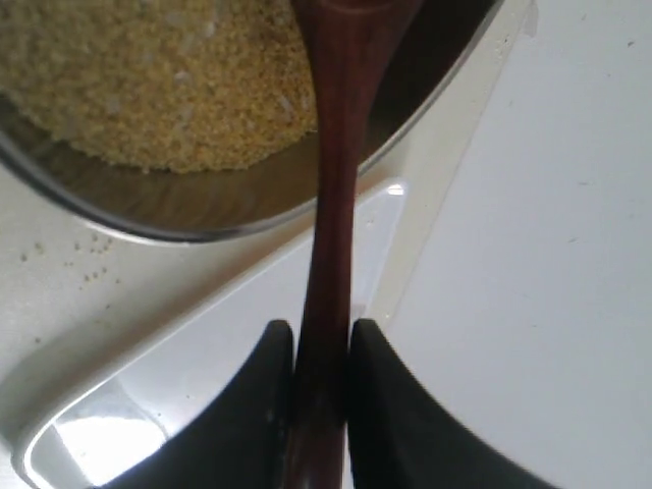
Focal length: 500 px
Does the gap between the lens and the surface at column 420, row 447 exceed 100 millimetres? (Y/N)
N.

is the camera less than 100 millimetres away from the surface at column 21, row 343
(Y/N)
N.

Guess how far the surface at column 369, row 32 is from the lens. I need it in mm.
106 millimetres.

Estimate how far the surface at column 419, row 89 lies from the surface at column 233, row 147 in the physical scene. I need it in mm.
53 millimetres.

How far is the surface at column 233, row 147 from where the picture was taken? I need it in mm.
121 millimetres.

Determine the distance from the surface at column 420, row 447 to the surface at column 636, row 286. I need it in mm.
351 millimetres.

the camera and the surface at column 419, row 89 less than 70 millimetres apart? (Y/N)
N.

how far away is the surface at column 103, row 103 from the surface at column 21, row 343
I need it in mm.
129 millimetres.

